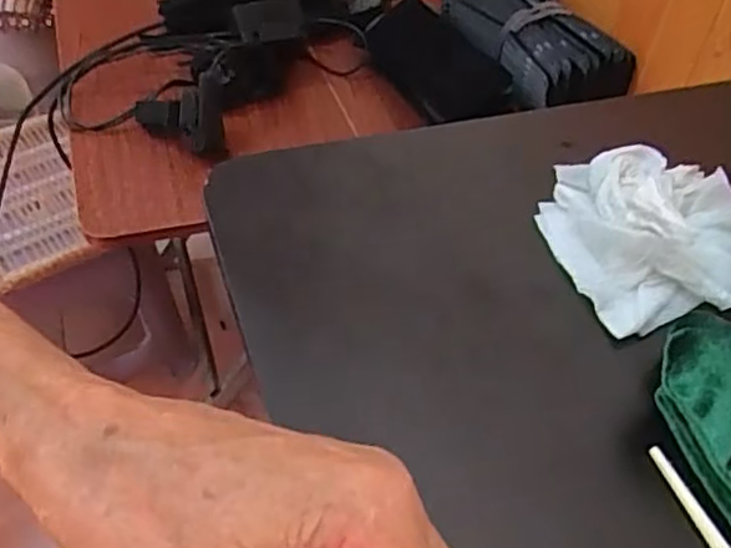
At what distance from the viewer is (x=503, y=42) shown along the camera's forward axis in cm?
78.7

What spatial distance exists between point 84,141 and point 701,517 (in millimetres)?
692

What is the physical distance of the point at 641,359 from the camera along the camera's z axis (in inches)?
12.88

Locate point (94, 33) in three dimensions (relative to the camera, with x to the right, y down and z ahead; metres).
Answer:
(-0.458, -0.407, 1.238)

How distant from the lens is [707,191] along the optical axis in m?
0.358

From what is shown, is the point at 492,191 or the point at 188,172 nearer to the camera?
the point at 492,191

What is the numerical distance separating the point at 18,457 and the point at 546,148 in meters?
0.332

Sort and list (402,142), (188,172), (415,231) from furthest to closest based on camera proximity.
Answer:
(188,172), (402,142), (415,231)

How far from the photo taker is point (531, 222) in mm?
384

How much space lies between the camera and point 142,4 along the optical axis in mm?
1163

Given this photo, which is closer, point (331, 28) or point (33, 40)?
point (331, 28)

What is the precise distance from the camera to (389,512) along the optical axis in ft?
0.539

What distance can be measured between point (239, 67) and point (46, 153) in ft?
1.525

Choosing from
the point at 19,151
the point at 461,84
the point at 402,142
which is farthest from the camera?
the point at 19,151

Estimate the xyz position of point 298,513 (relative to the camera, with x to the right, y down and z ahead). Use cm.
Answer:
(-1.5, 5.3, 16.2)

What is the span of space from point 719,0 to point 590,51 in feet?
0.436

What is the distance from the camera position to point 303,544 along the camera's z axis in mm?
163

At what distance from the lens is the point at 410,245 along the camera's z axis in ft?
1.172

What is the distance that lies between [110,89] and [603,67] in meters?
0.540

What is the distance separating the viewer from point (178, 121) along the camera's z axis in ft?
2.352

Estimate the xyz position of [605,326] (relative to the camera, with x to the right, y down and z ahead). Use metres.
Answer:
(0.111, 0.024, 0.336)

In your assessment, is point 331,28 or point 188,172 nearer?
point 188,172

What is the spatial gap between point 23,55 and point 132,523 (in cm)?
144.7
